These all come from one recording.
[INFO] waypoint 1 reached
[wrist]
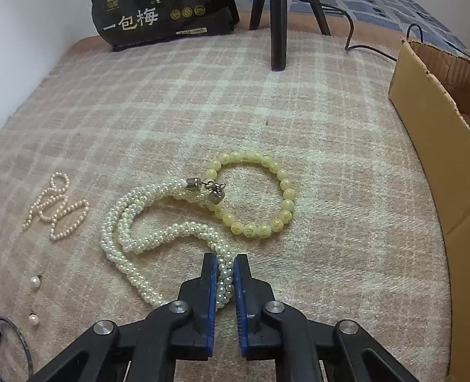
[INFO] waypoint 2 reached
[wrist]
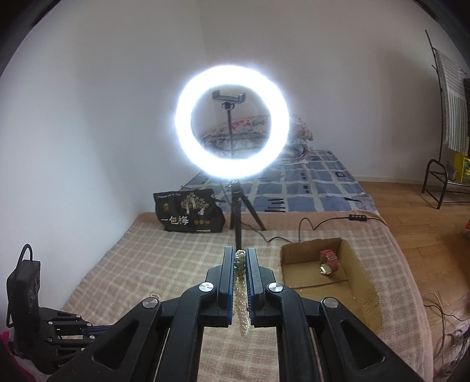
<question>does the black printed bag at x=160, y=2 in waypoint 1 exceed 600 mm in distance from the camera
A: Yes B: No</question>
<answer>B</answer>
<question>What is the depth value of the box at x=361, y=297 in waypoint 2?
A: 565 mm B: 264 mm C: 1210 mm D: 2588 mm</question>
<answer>B</answer>
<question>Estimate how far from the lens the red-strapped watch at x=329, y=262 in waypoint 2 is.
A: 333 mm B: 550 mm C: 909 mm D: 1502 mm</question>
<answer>A</answer>
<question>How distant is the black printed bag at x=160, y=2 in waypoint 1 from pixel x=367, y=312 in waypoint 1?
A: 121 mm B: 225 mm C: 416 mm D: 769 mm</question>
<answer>C</answer>
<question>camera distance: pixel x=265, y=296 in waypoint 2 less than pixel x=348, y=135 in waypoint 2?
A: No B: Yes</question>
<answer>B</answer>
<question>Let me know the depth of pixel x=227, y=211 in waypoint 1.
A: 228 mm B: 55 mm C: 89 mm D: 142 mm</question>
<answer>D</answer>
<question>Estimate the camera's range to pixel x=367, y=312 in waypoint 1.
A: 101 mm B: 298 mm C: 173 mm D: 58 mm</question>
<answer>A</answer>
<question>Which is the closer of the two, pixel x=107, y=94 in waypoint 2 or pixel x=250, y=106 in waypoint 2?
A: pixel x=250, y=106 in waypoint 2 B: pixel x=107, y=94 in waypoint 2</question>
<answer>B</answer>
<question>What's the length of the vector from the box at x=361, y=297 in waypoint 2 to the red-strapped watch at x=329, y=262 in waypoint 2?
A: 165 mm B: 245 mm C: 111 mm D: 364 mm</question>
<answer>C</answer>
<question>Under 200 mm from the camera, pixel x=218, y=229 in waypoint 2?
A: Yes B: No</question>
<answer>B</answer>
